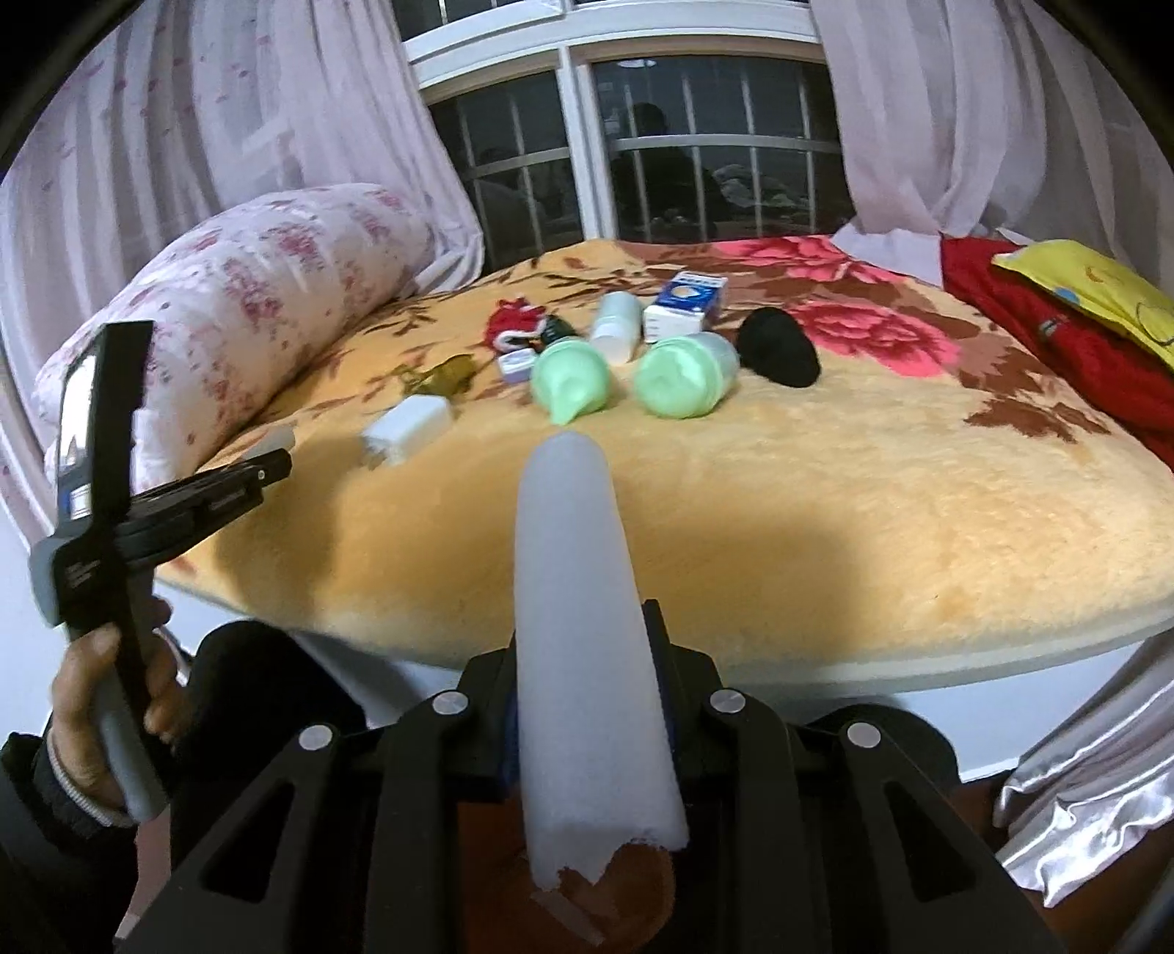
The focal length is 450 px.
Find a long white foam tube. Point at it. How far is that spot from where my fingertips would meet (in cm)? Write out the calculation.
Where the fingertips would meet: at (594, 633), depth ~ 12.9 cm
Long white foam tube: at (580, 624), depth ~ 9.7 cm
Ahead = object depth - fingertip depth = 9.7 - 12.9 = -3.2 cm
Right of the fingertips ~ -0.3 cm
Down from the fingertips ~ -1.1 cm
Straight-line distance = sqrt(ahead**2 + right**2 + down**2) = sqrt((-3.2)**2 + (-0.3)**2 + (-1.1)**2) = 3.4 cm
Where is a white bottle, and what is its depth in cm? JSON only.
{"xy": [617, 327], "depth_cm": 35.5}
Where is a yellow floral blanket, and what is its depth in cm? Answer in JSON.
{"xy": [808, 478], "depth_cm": 17.8}
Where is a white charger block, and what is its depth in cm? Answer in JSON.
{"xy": [408, 430], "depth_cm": 25.4}
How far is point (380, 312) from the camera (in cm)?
64.0
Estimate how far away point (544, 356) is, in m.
0.253
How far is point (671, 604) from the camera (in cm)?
16.4
